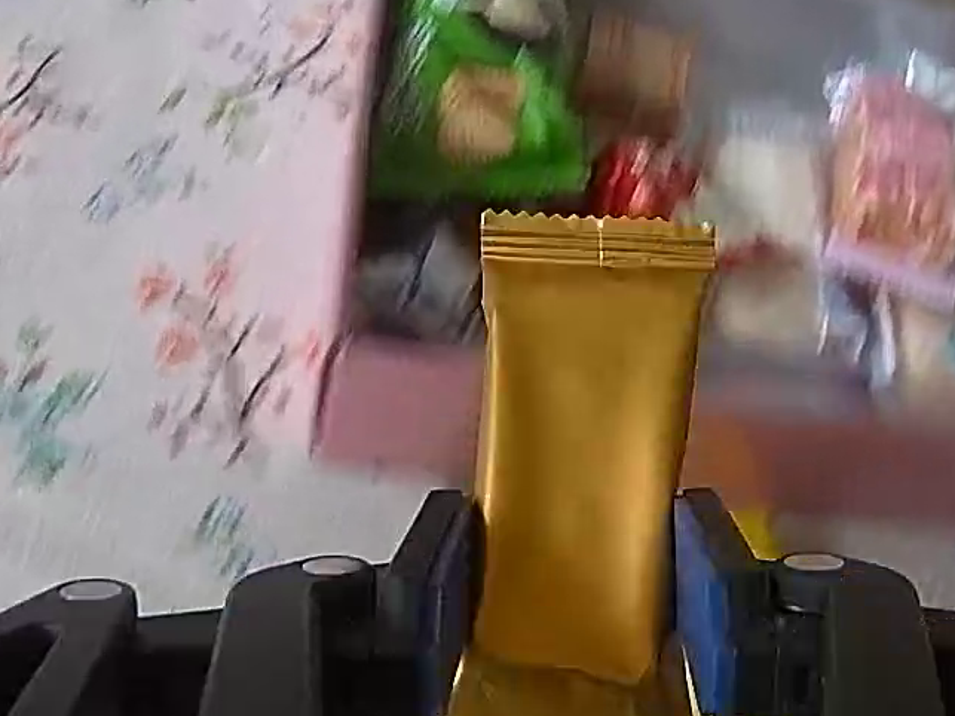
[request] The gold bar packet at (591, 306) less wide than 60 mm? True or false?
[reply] true
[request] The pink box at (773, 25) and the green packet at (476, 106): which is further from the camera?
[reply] pink box
